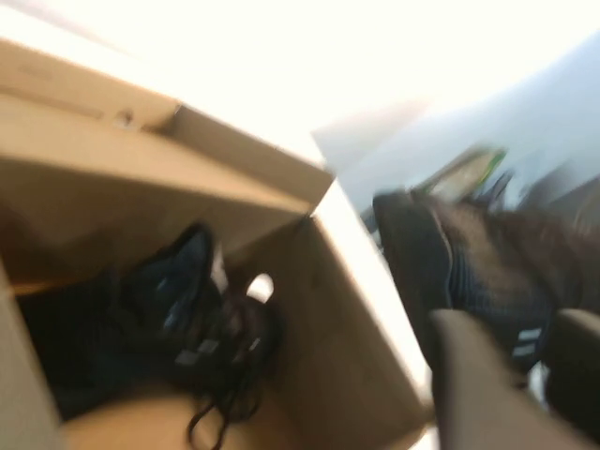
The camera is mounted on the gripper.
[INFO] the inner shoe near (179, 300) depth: 34.7 centimeters
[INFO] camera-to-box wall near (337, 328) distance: 47.7 centimeters
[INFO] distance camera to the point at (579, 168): 186.8 centimeters
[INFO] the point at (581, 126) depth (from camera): 161.5 centimeters
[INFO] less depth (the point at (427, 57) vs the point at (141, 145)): The point at (141, 145)
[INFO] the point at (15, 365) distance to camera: 20.3 centimeters
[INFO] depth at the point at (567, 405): 9.5 centimeters
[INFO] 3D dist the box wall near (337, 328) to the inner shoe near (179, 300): 17.2 centimeters
